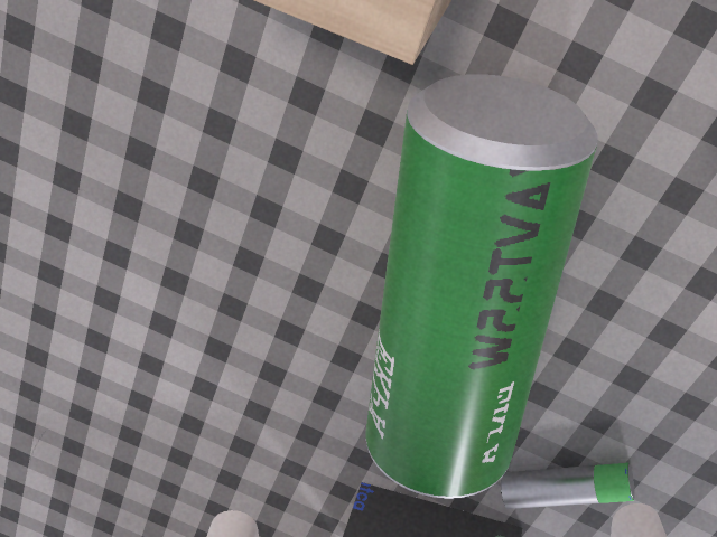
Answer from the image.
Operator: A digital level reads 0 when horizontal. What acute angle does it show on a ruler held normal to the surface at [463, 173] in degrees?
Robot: 76
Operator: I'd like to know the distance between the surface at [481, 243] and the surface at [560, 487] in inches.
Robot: 6
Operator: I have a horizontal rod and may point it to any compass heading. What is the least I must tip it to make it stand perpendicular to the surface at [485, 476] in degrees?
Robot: 46
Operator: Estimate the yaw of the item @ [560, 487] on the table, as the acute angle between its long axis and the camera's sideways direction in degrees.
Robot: 20
